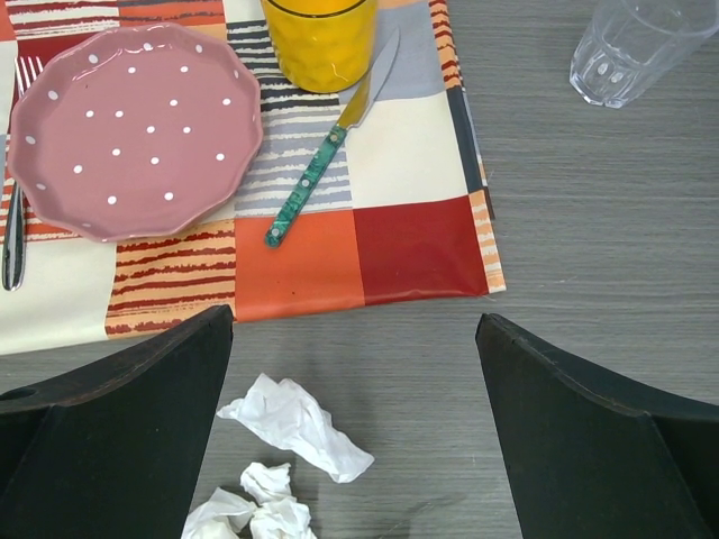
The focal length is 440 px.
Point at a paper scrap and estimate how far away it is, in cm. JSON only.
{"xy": [281, 412], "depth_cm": 25.5}
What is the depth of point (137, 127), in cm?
35.3
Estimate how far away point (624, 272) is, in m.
0.335
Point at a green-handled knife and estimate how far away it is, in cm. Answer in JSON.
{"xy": [353, 115], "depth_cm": 36.4}
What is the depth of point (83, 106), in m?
0.357
